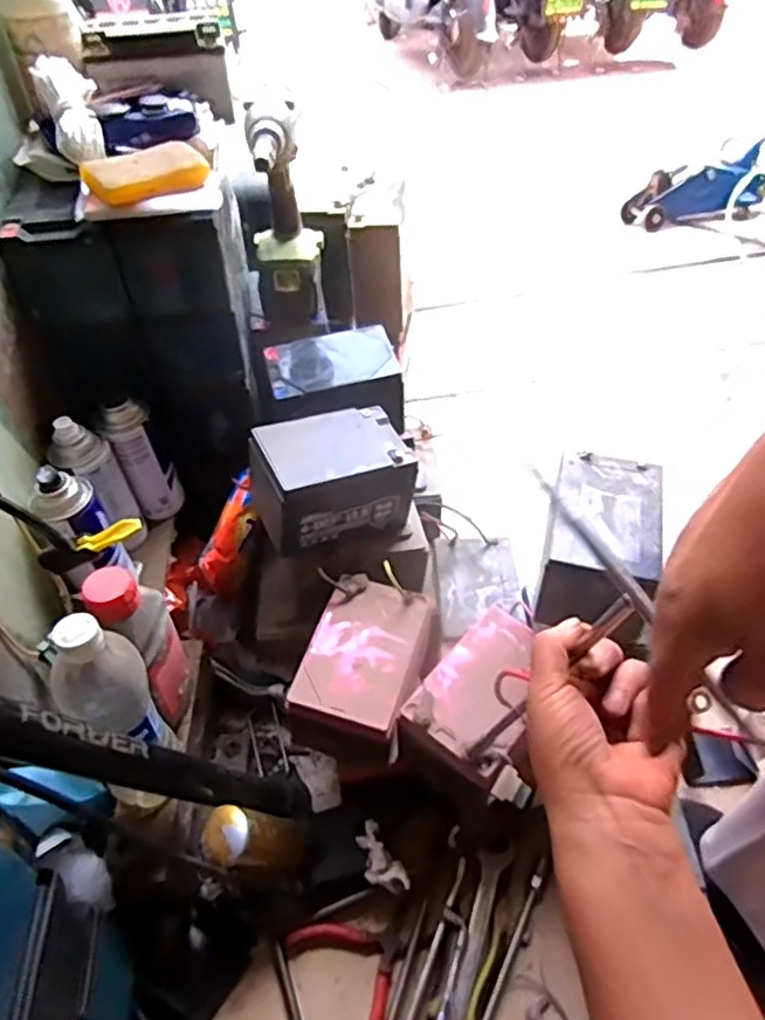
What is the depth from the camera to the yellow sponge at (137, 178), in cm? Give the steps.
Edge pixels: (88, 188), (207, 160)
Actual size across the line of sight ~ 11.6 cm
Size in the image = sqrt((207 - 88)**2 + (188 - 160)**2) = 122 px
Focal length ~ 710 px
Depth = focal length * actual size / size in the image = 710 * 11.6 / 122 = 67.5 cm
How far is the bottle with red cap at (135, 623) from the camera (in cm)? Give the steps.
Edge pixels: (88, 575), (186, 712)
Actual size across the line of sight ~ 15.1 cm
Size in the image = sqrt((186 - 88)**2 + (712 - 575)**2) = 168 px
Depth = focal length * actual size / size in the image = 710 * 15.1 / 168 = 63.8 cm
